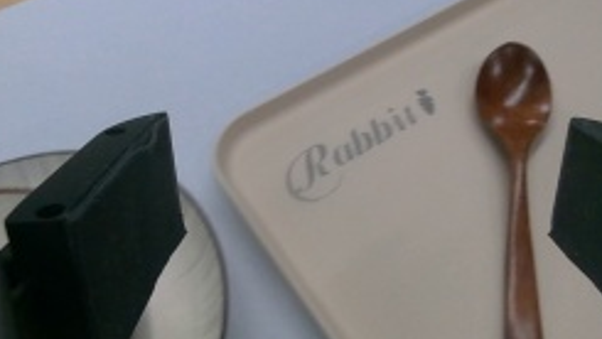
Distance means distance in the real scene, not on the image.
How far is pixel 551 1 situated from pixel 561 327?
0.229m

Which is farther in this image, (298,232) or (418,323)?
(298,232)

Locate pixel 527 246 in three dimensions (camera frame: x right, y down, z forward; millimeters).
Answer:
(103, 35, 238)

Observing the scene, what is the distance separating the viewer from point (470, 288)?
9.22 inches

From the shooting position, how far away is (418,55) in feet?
1.079

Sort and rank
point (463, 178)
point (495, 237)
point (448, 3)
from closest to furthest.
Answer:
point (495, 237)
point (463, 178)
point (448, 3)

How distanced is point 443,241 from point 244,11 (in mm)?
224

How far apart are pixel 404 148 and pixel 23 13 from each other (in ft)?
1.010

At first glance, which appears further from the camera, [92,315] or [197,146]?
[197,146]

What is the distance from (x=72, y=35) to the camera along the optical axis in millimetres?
384

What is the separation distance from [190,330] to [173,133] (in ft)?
0.447

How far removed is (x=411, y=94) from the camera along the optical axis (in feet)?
1.016

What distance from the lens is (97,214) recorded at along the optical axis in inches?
3.16

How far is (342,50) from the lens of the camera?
344 mm

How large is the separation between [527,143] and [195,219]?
0.169 m

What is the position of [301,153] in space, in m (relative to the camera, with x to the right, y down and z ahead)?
(0.000, -0.009, 0.291)

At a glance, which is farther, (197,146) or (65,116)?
(65,116)

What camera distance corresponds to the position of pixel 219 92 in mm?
332

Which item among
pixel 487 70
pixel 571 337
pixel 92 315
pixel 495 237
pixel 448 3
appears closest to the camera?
pixel 92 315

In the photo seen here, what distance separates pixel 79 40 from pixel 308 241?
0.769ft

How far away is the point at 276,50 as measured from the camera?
35.0cm

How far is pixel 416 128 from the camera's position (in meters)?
0.293

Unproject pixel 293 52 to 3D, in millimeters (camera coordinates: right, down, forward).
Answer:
(-4, -76, 347)
